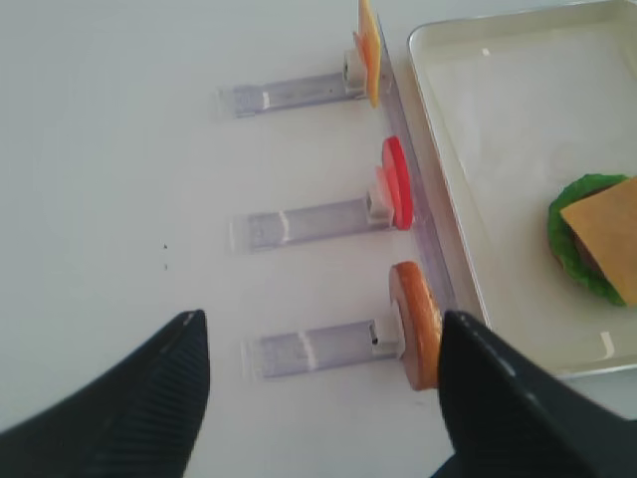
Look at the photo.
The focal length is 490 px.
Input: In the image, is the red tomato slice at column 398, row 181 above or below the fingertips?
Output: The red tomato slice at column 398, row 181 appears above the fingertips in the image.
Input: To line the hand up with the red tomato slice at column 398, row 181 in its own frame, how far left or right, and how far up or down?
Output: In the end effector's frame, pointing the fingers straight at the red tomato slice at column 398, row 181 calls for a shift of 2.5 inches to the right and 1.7 inches down.
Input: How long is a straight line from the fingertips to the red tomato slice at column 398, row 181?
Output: The red tomato slice at column 398, row 181 is 10.9 inches away.
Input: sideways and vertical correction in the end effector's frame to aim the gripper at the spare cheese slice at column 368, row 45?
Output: Move 1.8 inches to the right and 2.1 inches up.
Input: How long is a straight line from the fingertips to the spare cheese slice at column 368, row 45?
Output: The spare cheese slice at column 368, row 45 is 14.7 inches away.
